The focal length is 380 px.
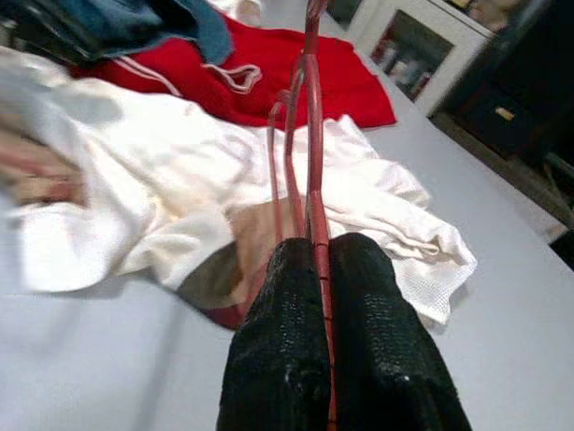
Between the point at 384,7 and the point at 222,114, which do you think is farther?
the point at 384,7

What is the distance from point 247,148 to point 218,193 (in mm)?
76

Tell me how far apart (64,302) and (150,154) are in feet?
0.399

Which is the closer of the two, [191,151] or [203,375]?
[203,375]

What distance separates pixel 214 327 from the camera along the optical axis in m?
0.233

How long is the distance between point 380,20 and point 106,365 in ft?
4.767

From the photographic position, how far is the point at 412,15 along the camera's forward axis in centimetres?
128.2

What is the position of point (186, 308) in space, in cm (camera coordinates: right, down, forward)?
(-6.3, 5.8, 23.5)

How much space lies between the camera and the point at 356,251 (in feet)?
0.277

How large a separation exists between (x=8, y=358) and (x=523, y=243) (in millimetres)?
631

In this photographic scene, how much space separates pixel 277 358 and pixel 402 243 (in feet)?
1.100

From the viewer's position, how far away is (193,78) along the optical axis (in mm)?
336

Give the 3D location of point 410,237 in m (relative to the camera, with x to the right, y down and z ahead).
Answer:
(0.122, 0.021, 0.371)

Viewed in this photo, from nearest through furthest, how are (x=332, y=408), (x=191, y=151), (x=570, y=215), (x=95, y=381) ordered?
(x=332, y=408), (x=95, y=381), (x=191, y=151), (x=570, y=215)

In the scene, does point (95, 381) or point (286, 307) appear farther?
point (95, 381)

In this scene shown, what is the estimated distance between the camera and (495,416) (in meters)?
0.286

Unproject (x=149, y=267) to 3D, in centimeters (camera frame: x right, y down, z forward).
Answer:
(-8.9, 3.4, 24.3)

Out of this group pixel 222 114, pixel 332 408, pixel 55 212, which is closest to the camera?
pixel 332 408

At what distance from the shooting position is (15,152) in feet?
0.777

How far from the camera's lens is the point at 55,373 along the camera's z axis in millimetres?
182

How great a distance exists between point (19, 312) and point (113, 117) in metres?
0.158

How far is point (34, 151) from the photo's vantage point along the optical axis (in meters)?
0.244

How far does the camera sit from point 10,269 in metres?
0.210
